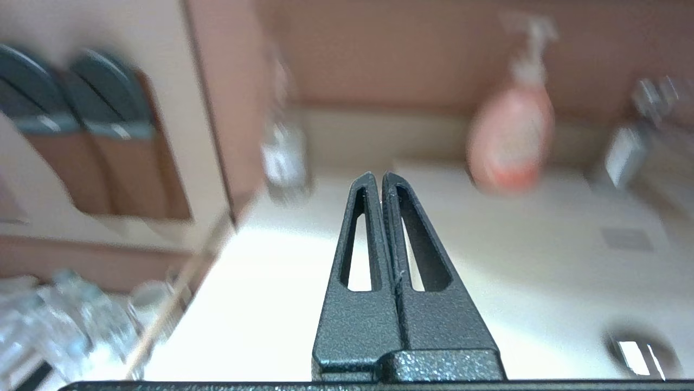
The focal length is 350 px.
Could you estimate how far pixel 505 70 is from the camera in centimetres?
47.9

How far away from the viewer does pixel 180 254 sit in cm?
80.0

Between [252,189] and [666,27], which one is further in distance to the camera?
[252,189]

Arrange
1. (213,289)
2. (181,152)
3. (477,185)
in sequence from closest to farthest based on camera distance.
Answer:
(213,289) → (477,185) → (181,152)

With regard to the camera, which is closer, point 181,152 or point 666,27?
point 666,27

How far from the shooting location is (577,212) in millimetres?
461

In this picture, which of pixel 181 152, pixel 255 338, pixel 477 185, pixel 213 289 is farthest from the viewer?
pixel 181 152

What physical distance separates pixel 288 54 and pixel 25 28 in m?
0.40

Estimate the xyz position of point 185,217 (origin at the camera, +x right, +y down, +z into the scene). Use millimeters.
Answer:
(-338, 32, 724)

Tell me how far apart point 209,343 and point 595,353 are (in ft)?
1.49

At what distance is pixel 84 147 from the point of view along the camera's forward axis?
24.44 inches

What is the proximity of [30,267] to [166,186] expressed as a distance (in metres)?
0.60

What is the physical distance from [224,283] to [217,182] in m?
0.28

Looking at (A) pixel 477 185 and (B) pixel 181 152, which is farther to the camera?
(B) pixel 181 152

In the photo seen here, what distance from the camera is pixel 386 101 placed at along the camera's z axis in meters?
0.53

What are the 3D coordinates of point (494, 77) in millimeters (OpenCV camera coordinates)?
(204, -173, 487)

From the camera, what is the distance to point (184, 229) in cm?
74.7

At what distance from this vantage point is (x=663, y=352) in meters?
0.41

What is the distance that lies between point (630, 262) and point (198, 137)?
67.9 cm

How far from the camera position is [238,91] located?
0.55 meters

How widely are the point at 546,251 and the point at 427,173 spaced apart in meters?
0.20

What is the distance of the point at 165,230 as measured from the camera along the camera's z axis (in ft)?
2.48

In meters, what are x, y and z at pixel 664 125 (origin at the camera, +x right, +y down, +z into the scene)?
(0.433, -0.104, 0.475)
